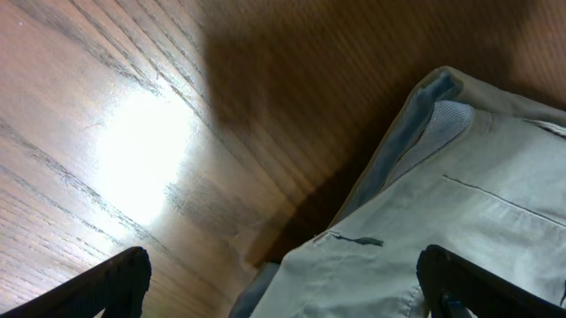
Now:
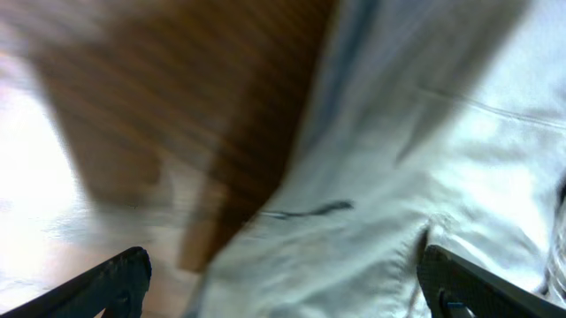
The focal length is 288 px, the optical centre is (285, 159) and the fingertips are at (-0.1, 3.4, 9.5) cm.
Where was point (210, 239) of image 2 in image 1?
[272, 245]
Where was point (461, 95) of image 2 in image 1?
[482, 187]
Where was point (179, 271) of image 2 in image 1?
[245, 263]
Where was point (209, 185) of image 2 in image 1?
[285, 205]
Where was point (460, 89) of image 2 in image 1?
[481, 184]
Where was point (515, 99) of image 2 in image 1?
[528, 198]
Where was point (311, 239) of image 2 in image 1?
[348, 261]
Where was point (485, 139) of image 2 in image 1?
[497, 221]
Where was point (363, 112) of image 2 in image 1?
[405, 185]
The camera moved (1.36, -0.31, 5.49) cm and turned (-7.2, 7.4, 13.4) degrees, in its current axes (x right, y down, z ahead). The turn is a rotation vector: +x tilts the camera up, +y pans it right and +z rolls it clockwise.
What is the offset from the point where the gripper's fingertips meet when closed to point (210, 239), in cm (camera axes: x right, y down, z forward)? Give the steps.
In image 1: (272, 245)
Lens distortion: small
With the camera's turn undone = (272, 245) rotated by (7.2, -7.4, -13.4) degrees = (251, 213)
Disparity in x = 251 - 210 = 41 px
Pixels from centre = 251 - 285 = -34 px
Depth = (focal length * move right - pixels from centre * move ahead) / disparity = (288 * 1.36 - (-34) * 5.49) / 41 = (391.68 - (-186.66)) / 41 = 578.34 / 41 = 14.1 cm
Right of the camera = (x - centre x) * depth / focal length = (210 - 285) * 14.1 / 288 = -3.7 cm
Down from the camera = (y - centre y) * depth / focal length = (239 - 159) * 14.1 / 288 = 3.9 cm
From the fingertips = (right, down, depth) - fingertips = (-3.7, 3.9, 14.1) - (-0.1, 3.4, 9.5) = (-3.6, 0.5, 4.6) cm
Between the fingers? no
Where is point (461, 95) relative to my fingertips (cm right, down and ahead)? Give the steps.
In image 1: (482, 187)
Lens distortion: small
With the camera's turn undone = (482, 187) rotated by (7.2, -7.4, -13.4) degrees = (430, 111)
Disparity in x = 430 - 461 = -31 px
Pixels from centre = 430 - 285 = 145 px
Depth = (focal length * move right - pixels from centre * move ahead) / disparity = (288 * 1.36 - 145 * 5.49) / (-31) = (391.68 - 796.05) / (-31) = -404.37 / (-31) = 13.0 cm
Right of the camera = (x - centre x) * depth / focal length = (461 - 285) * 13.0 / 288 = 7.9 cm
Down from the camera = (y - centre y) * depth / focal length = (95 - 159) * 13.0 / 288 = -2.9 cm
From the fingertips = (right, down, depth) - fingertips = (7.9, -2.9, 13.0) - (-0.1, 3.4, 9.5) = (8.0, -6.3, 3.5) cm
Between the fingers? no
